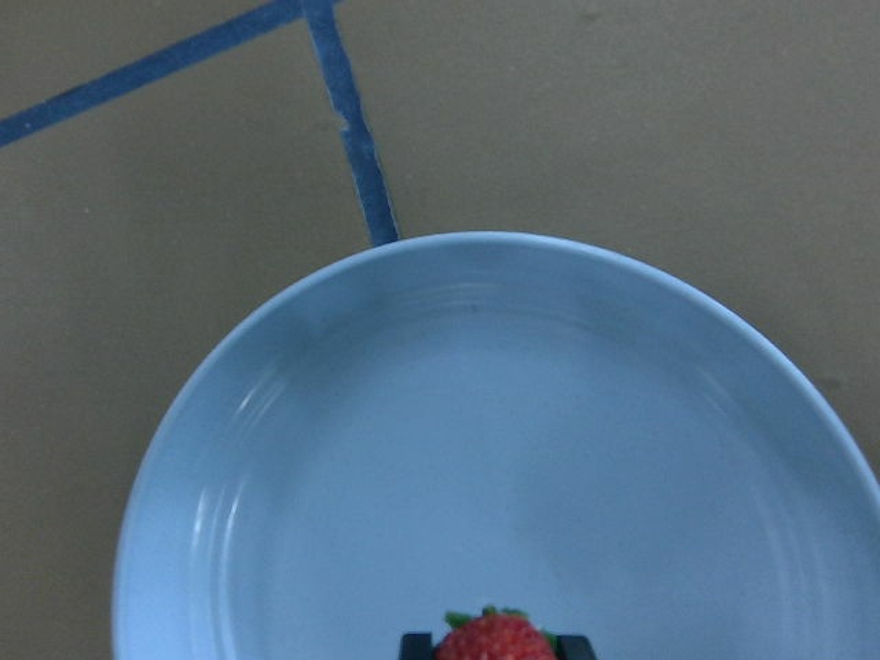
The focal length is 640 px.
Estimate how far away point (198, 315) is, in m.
0.204
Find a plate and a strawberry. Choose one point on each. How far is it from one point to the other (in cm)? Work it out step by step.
Plate: pixel (462, 420), depth ≈ 18.1 cm
Strawberry: pixel (497, 635), depth ≈ 13.9 cm
Difference across the image ≈ 4.1 cm
Depth difference = 18.1 - 13.9 = 4.2 cm
Straight-line distance = √(difference across the image² + depth difference²) = √(4.1² + 4.2²) = 5.9 cm
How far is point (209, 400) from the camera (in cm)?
17.8
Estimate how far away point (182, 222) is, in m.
0.208
